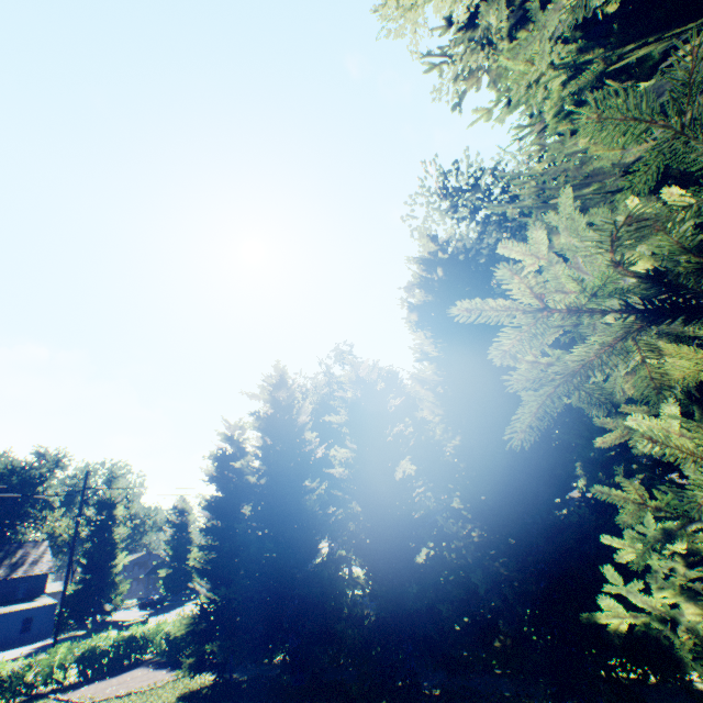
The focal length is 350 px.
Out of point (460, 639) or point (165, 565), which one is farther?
point (165, 565)

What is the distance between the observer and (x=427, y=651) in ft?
35.2

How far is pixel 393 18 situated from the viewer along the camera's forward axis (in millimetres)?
7246

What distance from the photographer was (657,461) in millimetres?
6277

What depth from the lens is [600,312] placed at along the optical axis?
2.56 m

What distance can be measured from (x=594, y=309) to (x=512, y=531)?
1003 cm

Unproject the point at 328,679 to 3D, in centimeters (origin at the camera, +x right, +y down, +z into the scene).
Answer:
(-91, 1329, 1424)

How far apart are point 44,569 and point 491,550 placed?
6156cm

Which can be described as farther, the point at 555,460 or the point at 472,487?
the point at 472,487

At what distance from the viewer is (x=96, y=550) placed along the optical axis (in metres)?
43.1

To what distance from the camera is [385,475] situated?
13.9 meters

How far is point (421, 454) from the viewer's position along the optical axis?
1202 centimetres

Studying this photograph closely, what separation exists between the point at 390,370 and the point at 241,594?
2726cm

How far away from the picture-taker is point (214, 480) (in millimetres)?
19203

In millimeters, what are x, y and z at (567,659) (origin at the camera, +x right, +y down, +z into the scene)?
(4884, 6971, 7953)

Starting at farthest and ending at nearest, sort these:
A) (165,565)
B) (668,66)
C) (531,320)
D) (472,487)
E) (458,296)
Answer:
1. (165,565)
2. (458,296)
3. (472,487)
4. (668,66)
5. (531,320)

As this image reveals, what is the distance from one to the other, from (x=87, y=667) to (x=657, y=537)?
29655mm

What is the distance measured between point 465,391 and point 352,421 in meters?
5.41

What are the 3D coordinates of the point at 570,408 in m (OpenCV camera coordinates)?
(10.86, 2.80, 17.42)

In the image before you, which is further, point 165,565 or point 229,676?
point 165,565

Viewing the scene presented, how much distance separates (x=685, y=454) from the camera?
2762 millimetres

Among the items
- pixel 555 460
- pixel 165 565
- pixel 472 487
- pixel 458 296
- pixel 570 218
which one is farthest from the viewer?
pixel 165 565

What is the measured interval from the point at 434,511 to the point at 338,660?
13386mm
